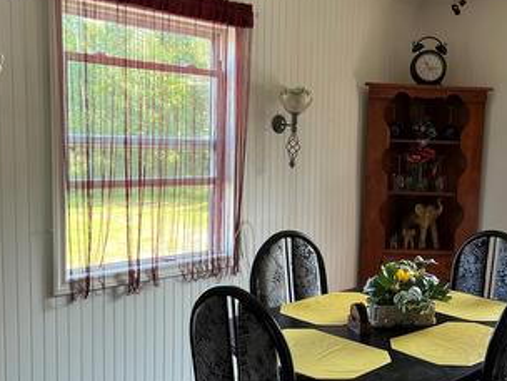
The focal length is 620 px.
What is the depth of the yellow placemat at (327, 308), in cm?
254.9
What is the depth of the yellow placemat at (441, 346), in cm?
216.2
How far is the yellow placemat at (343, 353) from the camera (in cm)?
199.4
